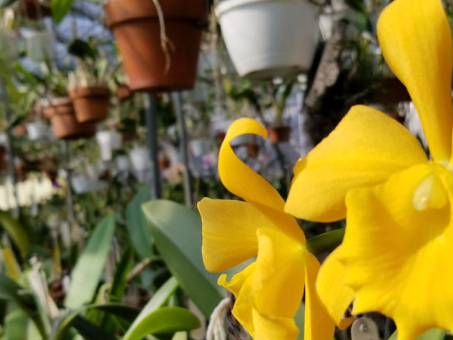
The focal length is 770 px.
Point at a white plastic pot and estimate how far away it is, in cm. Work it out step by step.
Position in the image: (270, 33)
Endpoints: (221, 27), (317, 37)
Size in the image = sqrt((317 - 221)^2 + (37 - 27)^2) = 97 px
Physical size: about 13.9 cm
Distance = focal length * physical size / size in the image = 770 * 13.9 / 97 = 110.3 cm
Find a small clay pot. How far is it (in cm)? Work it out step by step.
Position in the image: (67, 120)
Endpoints: (48, 104), (89, 137)
Size in the image = sqrt((89 - 48)^2 + (137 - 104)^2) = 53 px
Physical size: about 11.7 cm
Distance = focal length * physical size / size in the image = 770 * 11.7 / 53 = 170.0 cm
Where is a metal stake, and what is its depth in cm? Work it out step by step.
Position in the image: (183, 147)
Endpoints: (177, 92), (191, 207)
Size in the image = sqrt((191 - 177)^2 + (207 - 92)^2) = 116 px
Physical size: about 21.4 cm
Distance = focal length * physical size / size in the image = 770 * 21.4 / 116 = 142.1 cm
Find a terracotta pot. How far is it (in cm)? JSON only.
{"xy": [149, 43], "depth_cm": 111.8}
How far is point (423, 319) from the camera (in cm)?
49.3
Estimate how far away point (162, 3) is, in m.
1.10
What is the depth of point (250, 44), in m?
1.10
